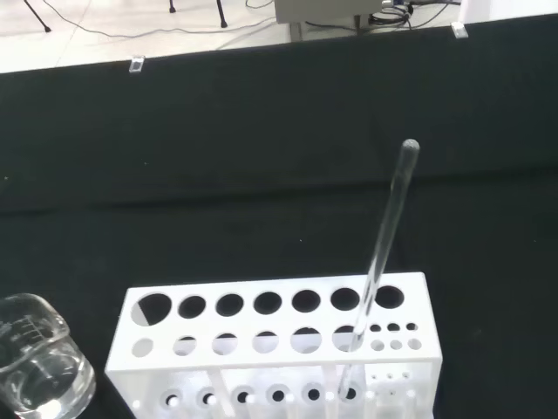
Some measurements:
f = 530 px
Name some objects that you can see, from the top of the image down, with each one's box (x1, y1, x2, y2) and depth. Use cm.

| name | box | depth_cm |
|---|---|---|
| glass stirring rod | [338, 140, 419, 399] | 25.4 |
| white test tube rack | [105, 272, 442, 419] | 37.6 |
| glass beaker | [0, 294, 95, 419] | 41.0 |

